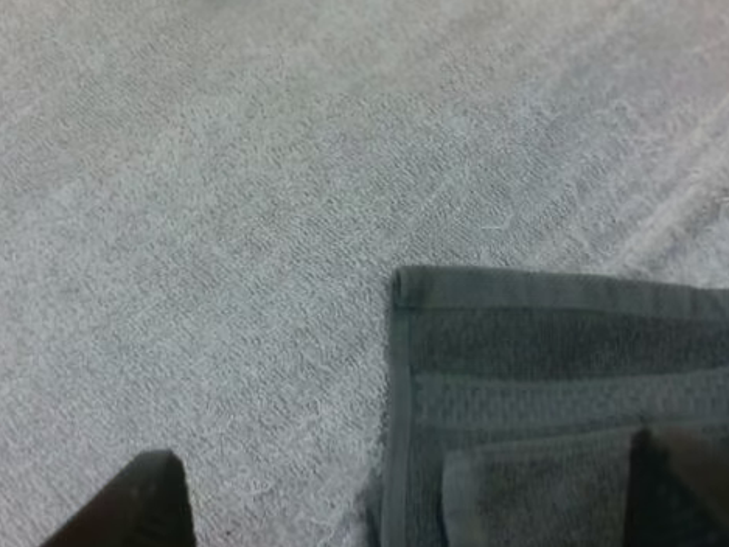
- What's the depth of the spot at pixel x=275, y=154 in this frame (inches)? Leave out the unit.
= 16.5
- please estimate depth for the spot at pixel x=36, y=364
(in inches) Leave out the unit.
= 15.1
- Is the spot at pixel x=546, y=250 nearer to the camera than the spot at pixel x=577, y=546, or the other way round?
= spot at pixel x=577, y=546
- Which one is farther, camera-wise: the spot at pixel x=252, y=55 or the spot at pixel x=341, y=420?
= spot at pixel x=252, y=55
